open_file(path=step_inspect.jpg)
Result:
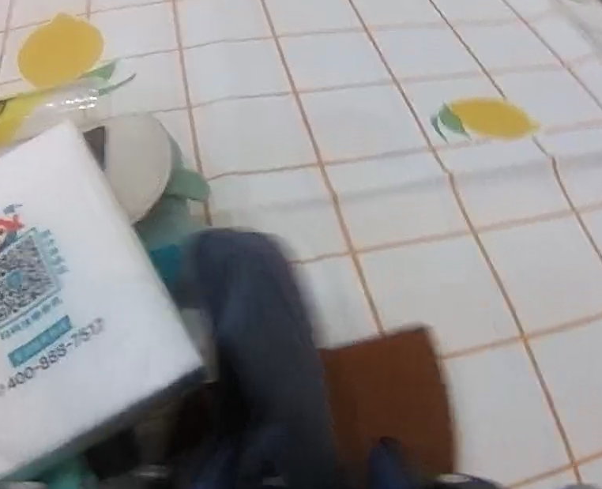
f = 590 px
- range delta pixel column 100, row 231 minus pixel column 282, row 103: -10.3 cm
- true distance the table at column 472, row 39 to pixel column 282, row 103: 11.5 cm
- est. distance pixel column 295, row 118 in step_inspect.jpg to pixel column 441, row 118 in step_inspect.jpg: 6.3 cm
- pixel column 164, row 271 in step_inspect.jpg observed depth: 17.4 cm
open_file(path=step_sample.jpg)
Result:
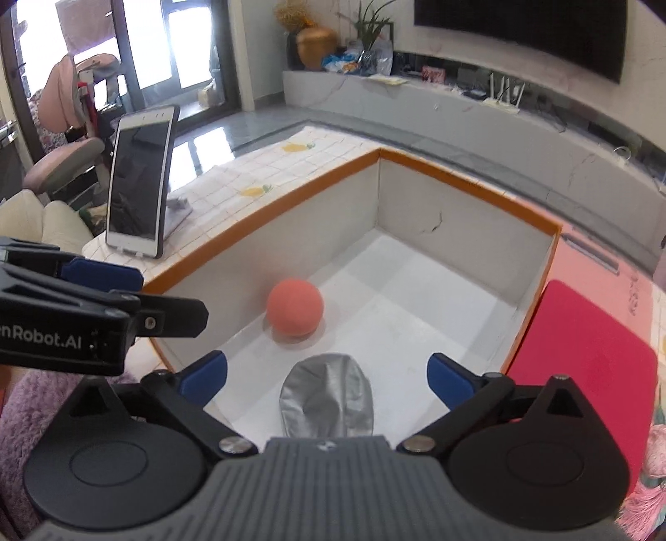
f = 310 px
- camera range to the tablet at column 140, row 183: 35.0 cm
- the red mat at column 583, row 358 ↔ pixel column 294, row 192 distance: 24.8 cm
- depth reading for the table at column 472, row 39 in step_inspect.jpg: 29.1 cm
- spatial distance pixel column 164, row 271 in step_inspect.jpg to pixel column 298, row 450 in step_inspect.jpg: 7.2 cm
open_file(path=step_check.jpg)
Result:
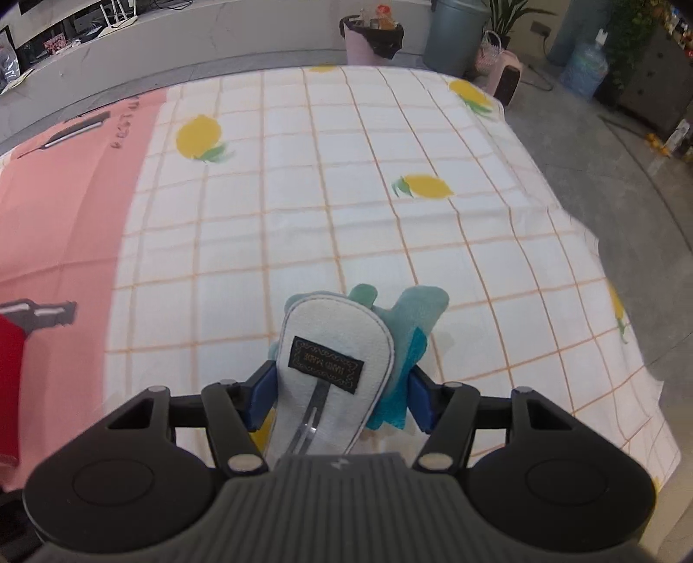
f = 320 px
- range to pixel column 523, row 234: 22.7 cm
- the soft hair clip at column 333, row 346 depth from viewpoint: 12.1 cm
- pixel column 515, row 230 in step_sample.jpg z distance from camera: 25.2 cm
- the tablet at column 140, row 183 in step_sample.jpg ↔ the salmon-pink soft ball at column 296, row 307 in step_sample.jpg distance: 28.5 cm
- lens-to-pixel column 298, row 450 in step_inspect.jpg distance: 13.0 cm
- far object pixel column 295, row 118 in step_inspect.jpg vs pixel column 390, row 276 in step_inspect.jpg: pixel column 295, row 118 in step_inspect.jpg
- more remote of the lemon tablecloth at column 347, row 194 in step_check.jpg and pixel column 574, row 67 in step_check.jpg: pixel column 574, row 67 in step_check.jpg
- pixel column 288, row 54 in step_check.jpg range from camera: 113.0 cm
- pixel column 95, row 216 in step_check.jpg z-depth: 21.1 cm
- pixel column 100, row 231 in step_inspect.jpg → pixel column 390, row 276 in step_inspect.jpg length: 9.9 cm
